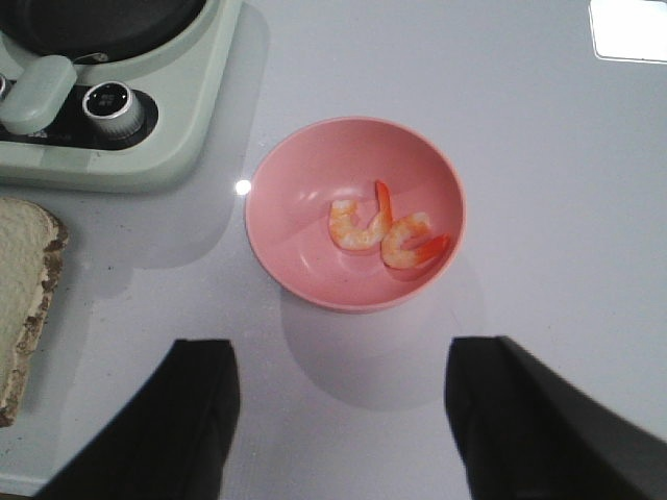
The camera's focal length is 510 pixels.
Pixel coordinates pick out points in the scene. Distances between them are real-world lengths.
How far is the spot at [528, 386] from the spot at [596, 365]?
10.7 in

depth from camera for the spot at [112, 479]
2.9 in

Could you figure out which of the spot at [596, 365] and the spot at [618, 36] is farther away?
the spot at [618, 36]

